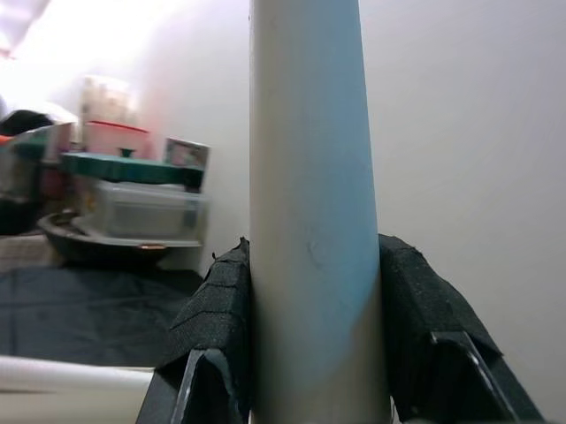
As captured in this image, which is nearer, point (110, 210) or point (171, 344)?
point (171, 344)

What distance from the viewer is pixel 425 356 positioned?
61 mm

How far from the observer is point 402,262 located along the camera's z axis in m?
0.076

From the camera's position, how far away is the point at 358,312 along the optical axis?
7.4 centimetres

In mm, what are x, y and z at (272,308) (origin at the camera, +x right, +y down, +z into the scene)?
(-3, 20, 75)

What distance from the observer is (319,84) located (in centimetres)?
7.9

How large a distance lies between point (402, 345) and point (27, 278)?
3.231 ft

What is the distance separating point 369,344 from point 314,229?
0.027 meters

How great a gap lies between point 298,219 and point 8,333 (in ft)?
2.521

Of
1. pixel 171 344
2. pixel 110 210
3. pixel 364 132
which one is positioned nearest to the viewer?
pixel 171 344

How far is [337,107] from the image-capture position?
80mm

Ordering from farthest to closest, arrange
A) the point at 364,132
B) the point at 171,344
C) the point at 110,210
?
the point at 110,210 > the point at 364,132 > the point at 171,344

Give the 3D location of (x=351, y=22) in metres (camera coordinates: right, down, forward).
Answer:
(0.016, -0.046, 0.087)

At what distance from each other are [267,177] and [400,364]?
0.155 feet

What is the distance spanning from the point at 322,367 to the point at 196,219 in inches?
40.28

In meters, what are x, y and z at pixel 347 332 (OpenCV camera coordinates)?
(0.013, 0.025, 0.073)

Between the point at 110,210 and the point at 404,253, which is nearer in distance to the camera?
the point at 404,253

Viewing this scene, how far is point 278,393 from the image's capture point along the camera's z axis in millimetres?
73

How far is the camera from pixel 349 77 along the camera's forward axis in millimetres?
83

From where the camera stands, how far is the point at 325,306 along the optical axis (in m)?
0.073

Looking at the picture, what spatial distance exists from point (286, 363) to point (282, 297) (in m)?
0.013

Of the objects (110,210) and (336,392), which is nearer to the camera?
(336,392)

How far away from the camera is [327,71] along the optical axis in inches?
3.16
